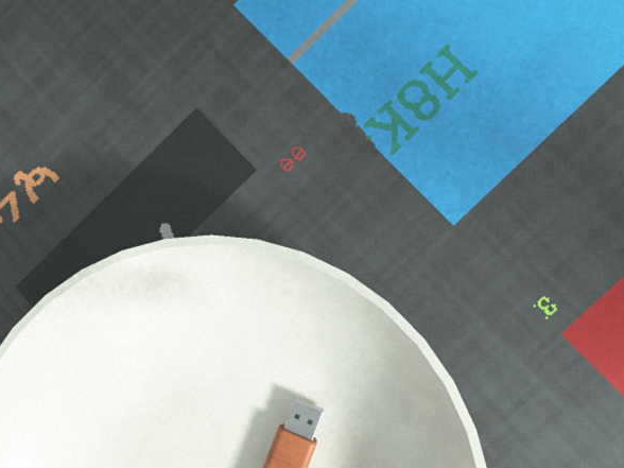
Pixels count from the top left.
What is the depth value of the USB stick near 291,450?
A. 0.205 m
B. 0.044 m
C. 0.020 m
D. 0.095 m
A.
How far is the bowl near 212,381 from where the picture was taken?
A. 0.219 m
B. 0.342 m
A.
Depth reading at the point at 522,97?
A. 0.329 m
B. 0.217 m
B.
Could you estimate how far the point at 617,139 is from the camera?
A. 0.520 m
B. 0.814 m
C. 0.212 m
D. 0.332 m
C.
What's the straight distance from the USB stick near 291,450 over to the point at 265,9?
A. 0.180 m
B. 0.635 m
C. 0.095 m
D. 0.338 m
A.
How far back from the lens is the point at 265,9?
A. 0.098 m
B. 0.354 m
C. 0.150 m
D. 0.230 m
D.
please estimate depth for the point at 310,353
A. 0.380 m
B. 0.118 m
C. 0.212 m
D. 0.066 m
C.
